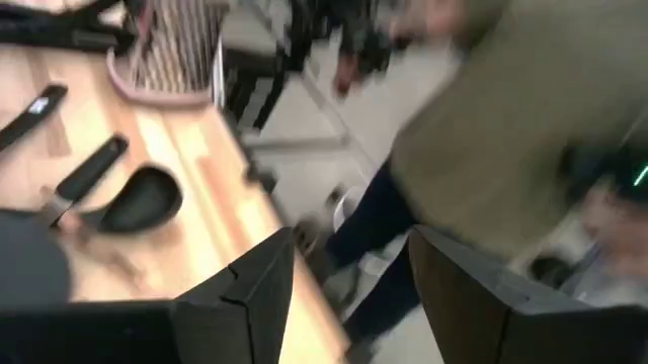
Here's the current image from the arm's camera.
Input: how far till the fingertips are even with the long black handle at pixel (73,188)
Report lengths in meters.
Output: 0.247 m.
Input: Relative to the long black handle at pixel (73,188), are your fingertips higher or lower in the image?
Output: Lower.
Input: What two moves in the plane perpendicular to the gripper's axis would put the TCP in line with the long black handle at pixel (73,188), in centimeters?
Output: Left: 29.8 cm, down: 7.4 cm.
